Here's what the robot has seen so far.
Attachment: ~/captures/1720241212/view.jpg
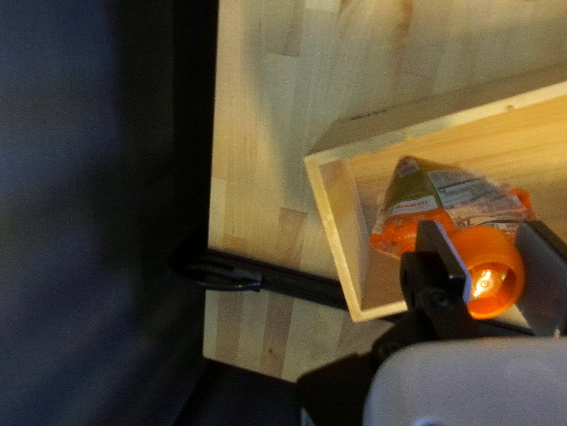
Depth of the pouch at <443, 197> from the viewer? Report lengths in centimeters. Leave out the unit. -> 21.1
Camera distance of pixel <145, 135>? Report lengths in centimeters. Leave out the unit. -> 54.7
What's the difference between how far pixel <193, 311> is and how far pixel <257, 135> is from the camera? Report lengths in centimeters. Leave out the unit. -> 40.3
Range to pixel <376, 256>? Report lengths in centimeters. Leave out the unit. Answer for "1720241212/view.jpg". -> 36.4
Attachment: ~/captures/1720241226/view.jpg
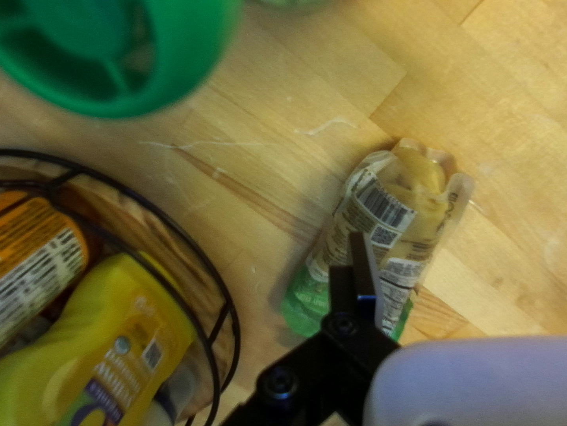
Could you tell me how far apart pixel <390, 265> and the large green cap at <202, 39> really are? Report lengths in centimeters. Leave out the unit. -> 18.0
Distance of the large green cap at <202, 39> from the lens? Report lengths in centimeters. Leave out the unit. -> 5.1
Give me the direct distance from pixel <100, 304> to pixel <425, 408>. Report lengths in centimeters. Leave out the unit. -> 18.0
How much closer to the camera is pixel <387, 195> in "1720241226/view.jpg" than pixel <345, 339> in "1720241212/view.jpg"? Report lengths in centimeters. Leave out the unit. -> 26.1
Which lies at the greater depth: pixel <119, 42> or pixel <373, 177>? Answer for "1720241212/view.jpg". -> pixel <119, 42>
